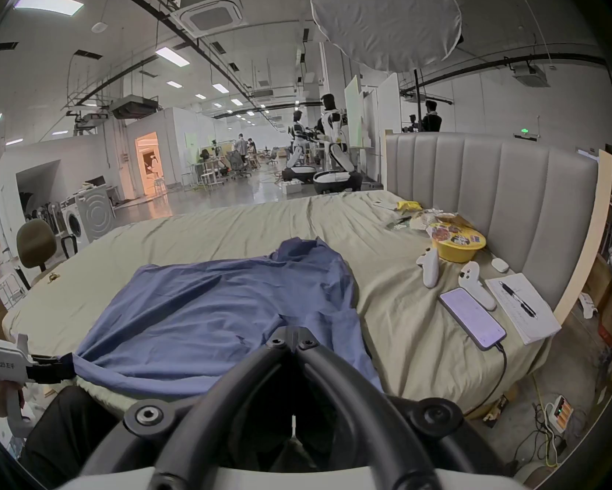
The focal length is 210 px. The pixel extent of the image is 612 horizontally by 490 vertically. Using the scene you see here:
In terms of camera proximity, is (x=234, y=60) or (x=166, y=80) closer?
(x=166, y=80)

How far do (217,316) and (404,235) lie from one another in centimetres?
60.6

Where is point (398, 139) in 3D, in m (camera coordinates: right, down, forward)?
(0.492, -0.545, 0.934)

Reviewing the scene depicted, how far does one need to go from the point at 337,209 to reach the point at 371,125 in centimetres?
338.4

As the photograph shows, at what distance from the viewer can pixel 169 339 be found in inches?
12.50

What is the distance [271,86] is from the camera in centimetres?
617.1

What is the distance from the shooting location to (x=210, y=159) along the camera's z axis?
558.3 cm

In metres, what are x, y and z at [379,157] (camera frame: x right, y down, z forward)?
(1.315, -1.532, 3.372)

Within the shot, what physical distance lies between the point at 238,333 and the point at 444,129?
8197 millimetres

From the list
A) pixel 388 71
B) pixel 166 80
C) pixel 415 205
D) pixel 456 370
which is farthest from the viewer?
pixel 166 80

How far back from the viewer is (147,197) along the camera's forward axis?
539.4cm

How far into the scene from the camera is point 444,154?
2.079ft

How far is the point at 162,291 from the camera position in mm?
447

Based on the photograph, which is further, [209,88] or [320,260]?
[209,88]

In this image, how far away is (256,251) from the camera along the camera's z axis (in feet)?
2.087

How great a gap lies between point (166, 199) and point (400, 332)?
6.291m

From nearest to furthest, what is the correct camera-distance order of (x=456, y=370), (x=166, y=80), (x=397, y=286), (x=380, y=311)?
1. (x=456, y=370)
2. (x=380, y=311)
3. (x=397, y=286)
4. (x=166, y=80)

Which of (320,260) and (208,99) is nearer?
(320,260)

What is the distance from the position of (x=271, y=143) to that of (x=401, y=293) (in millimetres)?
7423

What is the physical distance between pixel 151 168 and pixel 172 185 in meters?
1.101

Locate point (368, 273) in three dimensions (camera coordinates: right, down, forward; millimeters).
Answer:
(152, 69, 495)

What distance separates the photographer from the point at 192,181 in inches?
240.80

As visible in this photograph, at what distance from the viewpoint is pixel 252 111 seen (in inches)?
244.60
